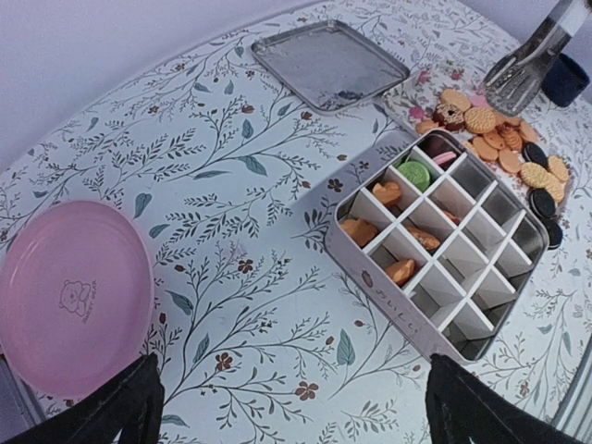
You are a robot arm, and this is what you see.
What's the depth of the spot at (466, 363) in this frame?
Around 20.5 centimeters.
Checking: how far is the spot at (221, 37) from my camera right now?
Around 45.2 centimeters.
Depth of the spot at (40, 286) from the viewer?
Roughly 25.5 centimeters.
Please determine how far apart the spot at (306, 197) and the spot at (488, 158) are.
25.4 centimeters
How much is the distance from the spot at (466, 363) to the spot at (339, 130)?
Estimated: 28.6 centimeters.
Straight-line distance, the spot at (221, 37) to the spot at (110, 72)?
My estimate is 18.7 centimeters.
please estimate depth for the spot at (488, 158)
The spot at (488, 158) sits about 35.8 centimeters away.
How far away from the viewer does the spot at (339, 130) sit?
Roughly 37.0 centimeters from the viewpoint.
